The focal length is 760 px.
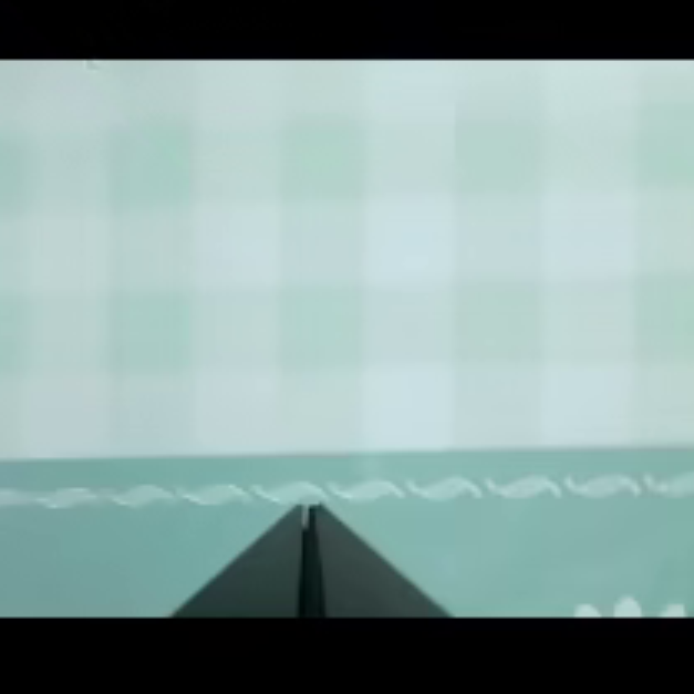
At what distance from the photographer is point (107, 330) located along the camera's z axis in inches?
14.42

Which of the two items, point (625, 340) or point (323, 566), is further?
point (625, 340)

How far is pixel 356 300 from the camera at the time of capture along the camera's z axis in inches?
14.48

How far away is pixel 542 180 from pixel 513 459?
0.13m

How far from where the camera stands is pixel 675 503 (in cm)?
36.7

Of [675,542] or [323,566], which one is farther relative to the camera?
[675,542]

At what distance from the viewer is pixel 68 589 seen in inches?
14.21

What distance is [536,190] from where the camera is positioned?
36.7cm

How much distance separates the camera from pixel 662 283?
366 millimetres

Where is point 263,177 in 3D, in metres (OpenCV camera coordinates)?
(-0.040, -0.082, 0.369)

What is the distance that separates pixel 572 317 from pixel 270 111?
17.5cm

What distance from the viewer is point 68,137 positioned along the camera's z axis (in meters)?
0.37

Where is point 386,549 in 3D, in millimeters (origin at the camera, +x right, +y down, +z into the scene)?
(19, 98, 365)

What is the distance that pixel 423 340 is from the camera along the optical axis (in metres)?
0.37

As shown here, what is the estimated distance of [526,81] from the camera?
1.218ft

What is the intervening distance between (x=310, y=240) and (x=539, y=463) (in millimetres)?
152

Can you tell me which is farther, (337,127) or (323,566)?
(337,127)

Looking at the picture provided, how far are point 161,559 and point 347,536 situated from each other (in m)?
0.22

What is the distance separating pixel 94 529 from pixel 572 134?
297 mm

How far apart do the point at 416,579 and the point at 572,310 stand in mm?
148

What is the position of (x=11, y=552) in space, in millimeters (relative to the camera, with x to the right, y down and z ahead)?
(-165, 102, 363)
